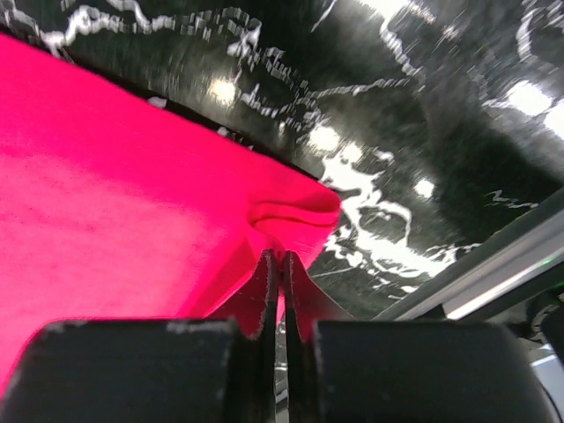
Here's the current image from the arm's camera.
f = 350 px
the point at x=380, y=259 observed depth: 0.197m
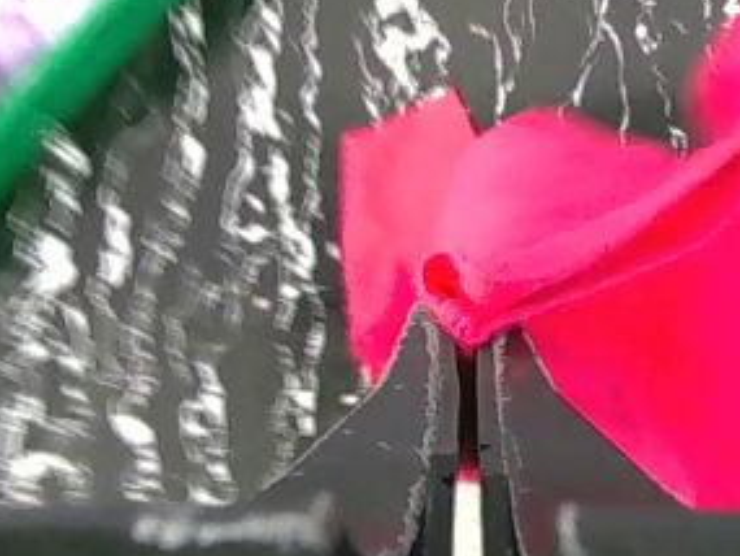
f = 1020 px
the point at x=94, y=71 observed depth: 0.748m
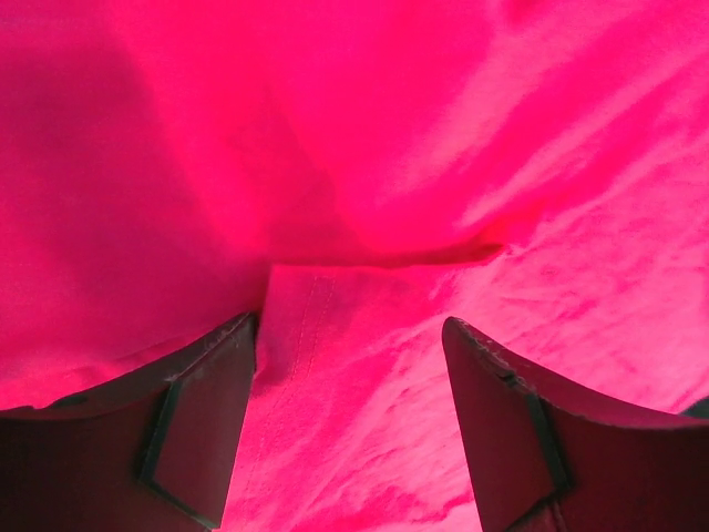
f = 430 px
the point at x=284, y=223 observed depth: 0.143m
